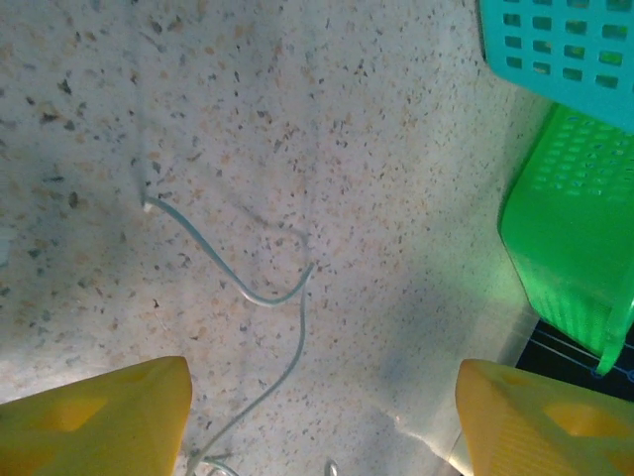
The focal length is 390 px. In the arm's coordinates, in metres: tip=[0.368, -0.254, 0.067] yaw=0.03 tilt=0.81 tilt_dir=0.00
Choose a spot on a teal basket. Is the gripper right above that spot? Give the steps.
Teal basket: at (567, 50)
Where the gripper would land: (205, 289)
Error right in the picture ~ 0.146 m
Error up in the picture ~ 0.067 m
Picture right, in the arm's axes = (cos(yaw), sin(yaw)) = (cos(0.03), sin(0.03)) = (1.000, 0.030)
Picture up, in the arm's axes = (-sin(yaw), cos(yaw)) = (-0.030, 1.000)
Move = error right * picture right + error up * picture up = 0.146 * (1.000, 0.030) + 0.067 * (-0.030, 1.000) = (0.144, 0.071) m
Goal = tip + move = (0.368, -0.254) + (0.144, 0.071) = (0.512, -0.183) m
Distance to move = sqrt(0.144**2 + 0.071**2) = 0.161 m
Lined up (within 0.02 m)? 0.161 >= 0.02, so no
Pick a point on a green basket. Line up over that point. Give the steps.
Green basket: at (567, 223)
Where the gripper would land: (205, 289)
Error right in the picture ~ 0.227 m
Error up in the picture ~ -0.039 m, ignoring height (the point only appears above the landing spot because of the viewpoint)
Picture right, in the arm's axes = (cos(yaw), sin(yaw)) = (cos(0.03), sin(0.03)) = (1.000, 0.030)
Picture up, in the arm's axes = (-sin(yaw), cos(yaw)) = (-0.030, 1.000)
Move = error right * picture right + error up * picture up = 0.227 * (1.000, 0.030) + (-0.039) * (-0.030, 1.000) = (0.228, -0.032) m
Goal = tip + move = (0.368, -0.254) + (0.228, -0.032) = (0.596, -0.286) m
Distance to move = sqrt(0.228**2 + (-0.032)**2) = 0.230 m
Lined up already (within 0.02 m)? 0.230 >= 0.02, so no
